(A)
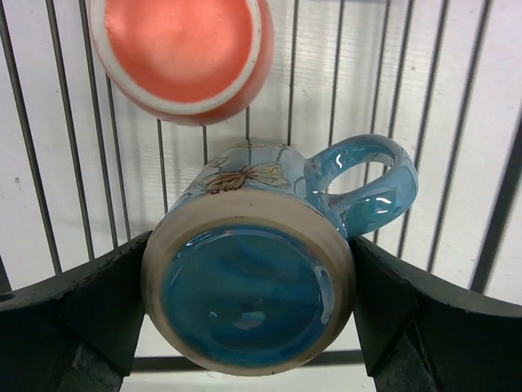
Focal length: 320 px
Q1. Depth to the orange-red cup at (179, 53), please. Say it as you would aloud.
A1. eleven centimetres

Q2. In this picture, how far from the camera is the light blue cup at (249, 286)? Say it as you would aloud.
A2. eleven centimetres

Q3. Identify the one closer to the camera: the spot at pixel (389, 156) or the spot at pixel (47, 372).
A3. the spot at pixel (47, 372)

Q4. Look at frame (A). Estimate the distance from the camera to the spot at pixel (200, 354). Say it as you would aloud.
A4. twelve centimetres

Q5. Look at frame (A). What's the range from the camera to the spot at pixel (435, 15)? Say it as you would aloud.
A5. twenty-three centimetres

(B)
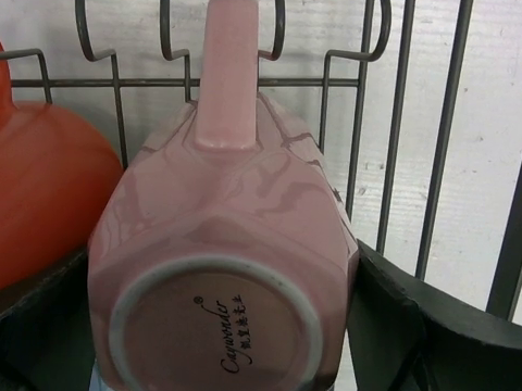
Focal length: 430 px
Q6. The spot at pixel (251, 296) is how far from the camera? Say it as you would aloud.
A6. nine centimetres

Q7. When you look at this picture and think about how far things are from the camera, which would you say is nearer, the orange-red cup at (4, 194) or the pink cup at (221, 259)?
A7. the pink cup

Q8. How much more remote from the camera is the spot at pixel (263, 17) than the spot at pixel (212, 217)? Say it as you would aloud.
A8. ten centimetres

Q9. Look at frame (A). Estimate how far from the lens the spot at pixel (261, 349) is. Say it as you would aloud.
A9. eleven centimetres

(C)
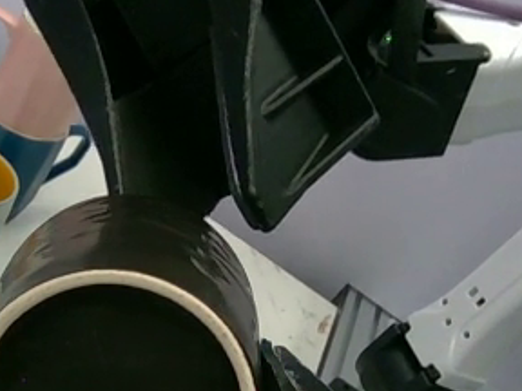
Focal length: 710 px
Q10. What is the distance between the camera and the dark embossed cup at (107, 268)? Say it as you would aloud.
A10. eleven centimetres

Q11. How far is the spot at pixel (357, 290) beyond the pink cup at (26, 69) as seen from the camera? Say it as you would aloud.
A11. thirty-six centimetres

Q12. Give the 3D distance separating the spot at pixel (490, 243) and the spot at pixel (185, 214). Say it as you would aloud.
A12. seventy-six centimetres

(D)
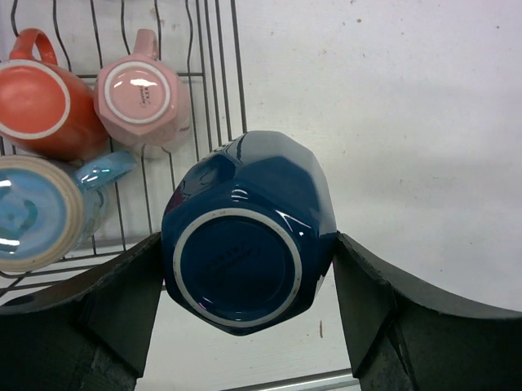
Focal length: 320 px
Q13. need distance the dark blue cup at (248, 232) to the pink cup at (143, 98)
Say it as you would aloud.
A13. eighteen centimetres

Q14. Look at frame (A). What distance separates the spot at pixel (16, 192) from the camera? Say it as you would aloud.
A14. twenty-five centimetres

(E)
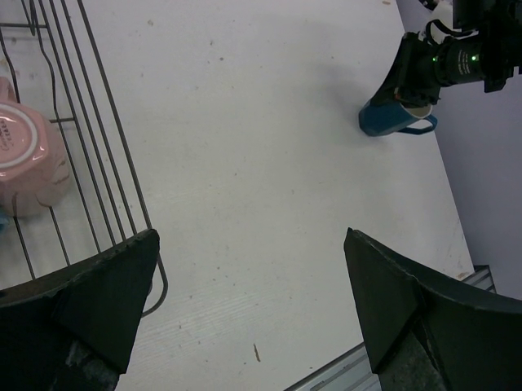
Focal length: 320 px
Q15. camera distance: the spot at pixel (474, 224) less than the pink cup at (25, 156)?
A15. no

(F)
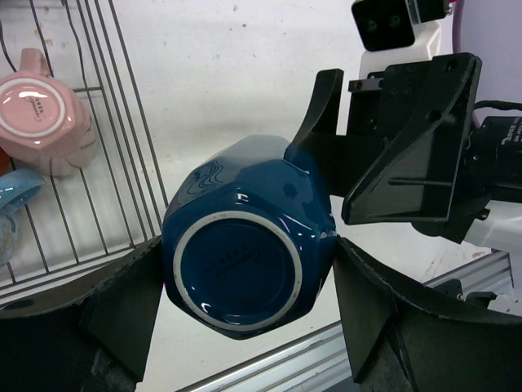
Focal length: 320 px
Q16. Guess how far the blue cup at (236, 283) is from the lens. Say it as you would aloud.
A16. twelve centimetres

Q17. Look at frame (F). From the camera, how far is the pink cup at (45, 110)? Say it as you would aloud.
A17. twenty-five centimetres

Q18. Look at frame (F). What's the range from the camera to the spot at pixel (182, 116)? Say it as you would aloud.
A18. forty-three centimetres

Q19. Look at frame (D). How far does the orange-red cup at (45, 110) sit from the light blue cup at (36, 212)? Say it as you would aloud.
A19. eight centimetres

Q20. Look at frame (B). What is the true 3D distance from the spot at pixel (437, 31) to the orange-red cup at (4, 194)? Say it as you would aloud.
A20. nineteen centimetres

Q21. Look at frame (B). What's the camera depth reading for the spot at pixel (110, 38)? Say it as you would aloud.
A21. twenty centimetres

